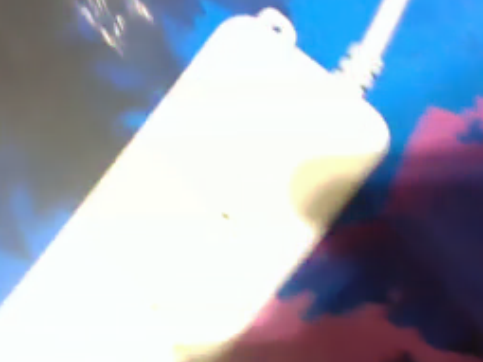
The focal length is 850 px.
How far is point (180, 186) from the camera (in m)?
0.327
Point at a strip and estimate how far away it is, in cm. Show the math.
Position in the image: (158, 275)
Opposite edges: (58, 235), (208, 353)
Span in the image = √((208 − 58)² + (353 − 235)²) = 191 px
Physical span ≈ 7.5 cm
Distance from the camera = focal length × physical span ÷ span in the image = 850 × 7.5 ÷ 191 = 33.4 cm
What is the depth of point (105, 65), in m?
0.320
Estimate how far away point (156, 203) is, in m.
0.328
